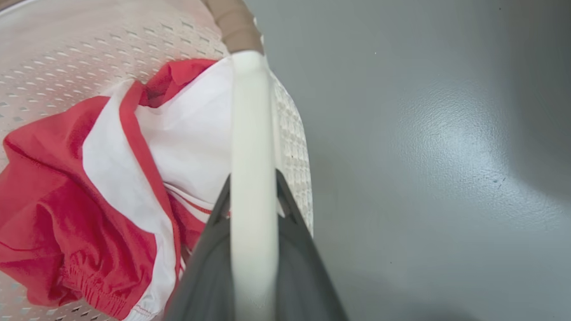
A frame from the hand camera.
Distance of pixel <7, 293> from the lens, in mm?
approx. 201 mm
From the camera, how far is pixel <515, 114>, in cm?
approx. 19.7 cm
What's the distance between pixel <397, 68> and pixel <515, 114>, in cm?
approx. 7.2 cm
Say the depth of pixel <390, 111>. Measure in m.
approx. 0.210 m
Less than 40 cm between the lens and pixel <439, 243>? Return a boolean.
true
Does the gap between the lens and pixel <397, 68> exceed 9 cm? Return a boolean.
true
